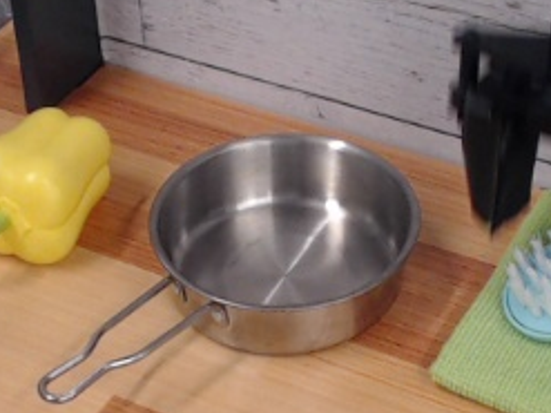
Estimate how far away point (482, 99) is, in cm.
43.6
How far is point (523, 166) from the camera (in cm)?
46.5
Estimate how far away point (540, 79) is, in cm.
44.9
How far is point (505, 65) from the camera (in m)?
0.44
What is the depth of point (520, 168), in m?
0.46
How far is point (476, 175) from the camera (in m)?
0.46
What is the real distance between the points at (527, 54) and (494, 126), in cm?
2.6
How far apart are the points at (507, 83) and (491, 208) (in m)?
0.04
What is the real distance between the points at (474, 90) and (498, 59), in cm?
1.6
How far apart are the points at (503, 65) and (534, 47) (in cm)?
1.6
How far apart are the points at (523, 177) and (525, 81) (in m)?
0.04
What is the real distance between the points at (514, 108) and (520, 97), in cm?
0.5
